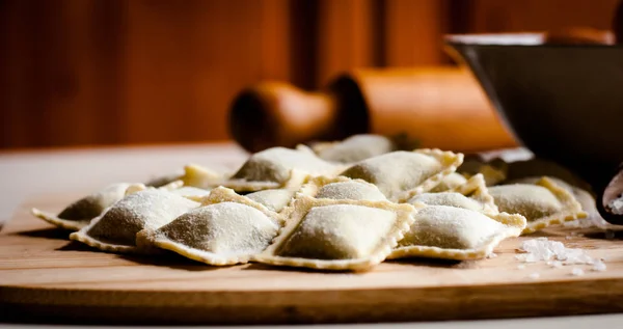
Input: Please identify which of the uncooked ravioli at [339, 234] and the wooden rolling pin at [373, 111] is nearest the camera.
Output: The uncooked ravioli.
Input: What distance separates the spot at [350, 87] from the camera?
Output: Around 76.6 cm.
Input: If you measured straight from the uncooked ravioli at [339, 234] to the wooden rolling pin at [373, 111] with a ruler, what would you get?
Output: Around 28.6 cm.
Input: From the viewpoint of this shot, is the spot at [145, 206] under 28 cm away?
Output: No.
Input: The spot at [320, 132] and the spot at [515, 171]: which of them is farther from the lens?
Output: The spot at [320, 132].
